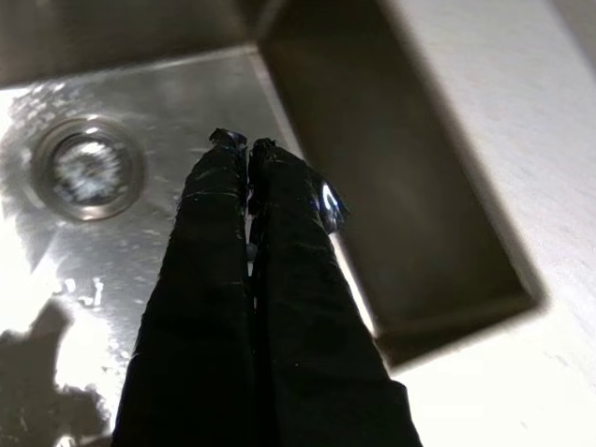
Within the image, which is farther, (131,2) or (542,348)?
(131,2)

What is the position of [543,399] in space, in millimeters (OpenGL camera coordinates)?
(163, -119, -451)

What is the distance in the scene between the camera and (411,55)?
1.751 feet

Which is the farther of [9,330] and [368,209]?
[368,209]

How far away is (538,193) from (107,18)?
1.330ft

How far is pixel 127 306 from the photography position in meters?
0.573

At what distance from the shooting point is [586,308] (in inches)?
19.37

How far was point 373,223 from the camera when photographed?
0.628 meters

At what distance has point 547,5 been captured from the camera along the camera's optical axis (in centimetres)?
59.5

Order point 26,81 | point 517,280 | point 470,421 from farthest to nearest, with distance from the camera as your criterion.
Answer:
point 26,81 > point 517,280 > point 470,421

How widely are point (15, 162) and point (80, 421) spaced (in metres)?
0.256

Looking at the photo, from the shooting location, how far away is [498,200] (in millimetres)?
501

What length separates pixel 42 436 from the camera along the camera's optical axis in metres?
0.505

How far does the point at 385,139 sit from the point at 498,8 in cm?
14.5

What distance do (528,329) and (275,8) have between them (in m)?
0.406

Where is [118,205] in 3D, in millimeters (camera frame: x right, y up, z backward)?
(-180, 17, -599)

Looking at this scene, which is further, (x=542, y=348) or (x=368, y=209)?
(x=368, y=209)

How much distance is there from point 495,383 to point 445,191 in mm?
168

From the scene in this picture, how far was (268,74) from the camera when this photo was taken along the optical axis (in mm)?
712

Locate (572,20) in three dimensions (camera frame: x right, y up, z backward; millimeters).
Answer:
(238, 180, -587)

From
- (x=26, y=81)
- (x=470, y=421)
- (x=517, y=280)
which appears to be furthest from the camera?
(x=26, y=81)

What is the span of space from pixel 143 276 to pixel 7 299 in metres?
0.130

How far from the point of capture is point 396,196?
0.592m
